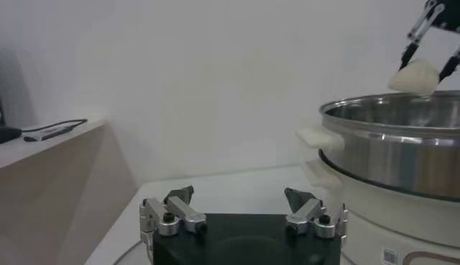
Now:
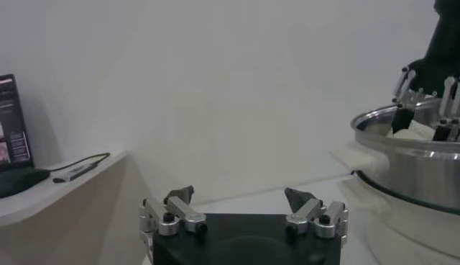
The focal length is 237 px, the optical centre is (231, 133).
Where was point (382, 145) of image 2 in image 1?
[340, 128]
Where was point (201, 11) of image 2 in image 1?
out of view
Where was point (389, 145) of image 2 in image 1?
[347, 128]
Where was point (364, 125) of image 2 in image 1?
[332, 112]
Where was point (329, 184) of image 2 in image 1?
[299, 169]
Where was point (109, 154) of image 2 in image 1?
[86, 120]
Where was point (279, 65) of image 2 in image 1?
[263, 49]
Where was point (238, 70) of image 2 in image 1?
[222, 50]
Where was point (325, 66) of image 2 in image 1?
[307, 55]
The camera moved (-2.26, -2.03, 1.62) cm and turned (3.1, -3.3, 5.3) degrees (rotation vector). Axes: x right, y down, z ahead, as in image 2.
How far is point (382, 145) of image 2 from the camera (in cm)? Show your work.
Match in image 1: (340, 128)
Lens distortion: small
With the camera's turn undone = (340, 128) rotated by (-3.1, 3.3, -5.3) degrees = (357, 130)
Parallax in x = 357 − 382 = -25 px
Pixels from centre = 357 − 231 = 126 px
Depth = (focal length × move right − pixels from centre × move ahead) ÷ parallax = (237 × (-2.26) − 126 × 1.62) ÷ (-25) = (-535.62 − 204.12) ÷ (-25) = -739.74 ÷ (-25) = 29.6 cm
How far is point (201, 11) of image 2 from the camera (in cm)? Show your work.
Match in image 1: out of view, so can't triangulate
Estimated depth ≈ 60.4 cm
